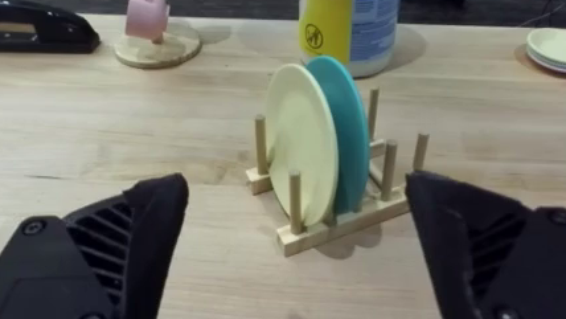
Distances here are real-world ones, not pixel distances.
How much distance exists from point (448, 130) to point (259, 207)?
0.662 ft

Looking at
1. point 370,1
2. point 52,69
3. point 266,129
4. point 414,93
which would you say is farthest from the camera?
point 52,69

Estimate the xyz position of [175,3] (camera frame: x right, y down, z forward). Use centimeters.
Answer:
(-61.9, -89.9, 277.7)

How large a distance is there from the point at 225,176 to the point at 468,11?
8.626ft

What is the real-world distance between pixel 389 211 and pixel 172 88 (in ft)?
0.904

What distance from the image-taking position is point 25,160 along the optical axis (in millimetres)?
433

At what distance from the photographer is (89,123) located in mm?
473

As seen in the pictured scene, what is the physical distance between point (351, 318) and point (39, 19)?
1.603ft

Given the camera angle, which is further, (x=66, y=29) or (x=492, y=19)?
(x=492, y=19)

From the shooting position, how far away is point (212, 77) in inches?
20.98

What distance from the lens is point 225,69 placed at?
54.7 centimetres

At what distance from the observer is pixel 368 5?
471mm

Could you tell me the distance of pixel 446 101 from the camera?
495mm

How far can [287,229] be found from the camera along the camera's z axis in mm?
350

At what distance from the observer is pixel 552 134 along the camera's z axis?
0.452m

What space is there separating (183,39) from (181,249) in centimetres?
31.5

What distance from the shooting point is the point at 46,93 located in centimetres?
51.4

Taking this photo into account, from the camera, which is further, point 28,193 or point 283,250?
point 28,193

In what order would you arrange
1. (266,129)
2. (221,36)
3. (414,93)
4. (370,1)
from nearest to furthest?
(266,129)
(370,1)
(414,93)
(221,36)

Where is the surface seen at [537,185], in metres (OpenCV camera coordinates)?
(0.214, 0.022, 0.402)

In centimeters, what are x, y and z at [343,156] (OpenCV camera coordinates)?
(3.9, -0.2, 31.0)

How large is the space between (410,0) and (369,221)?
2.675 m

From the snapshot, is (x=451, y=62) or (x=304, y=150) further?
(x=451, y=62)
